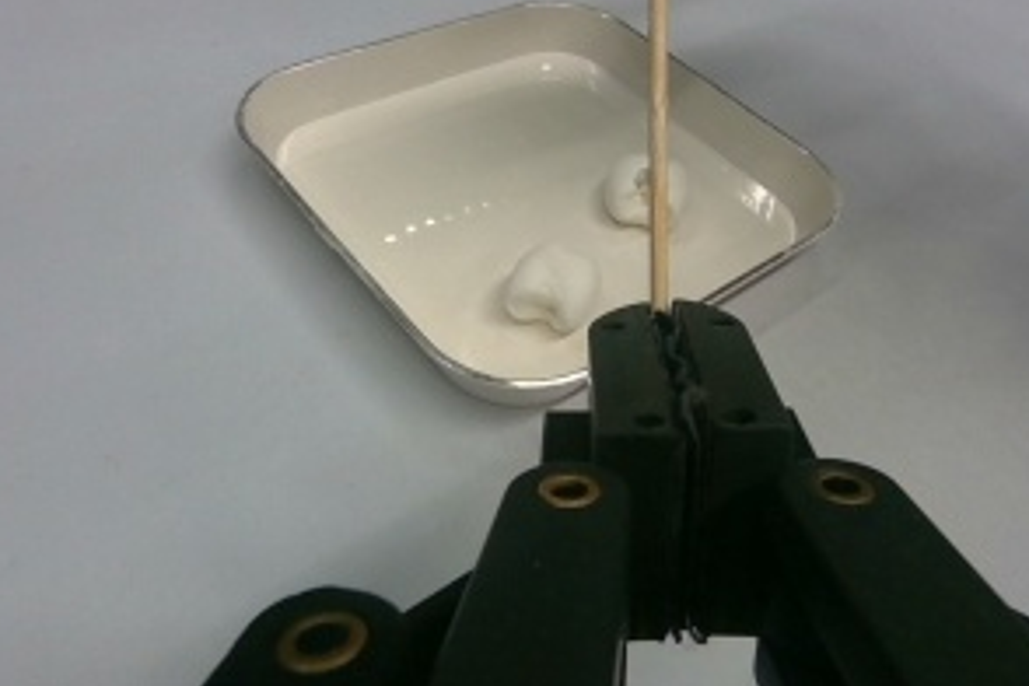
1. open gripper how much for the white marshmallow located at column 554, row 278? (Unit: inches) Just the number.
1.0
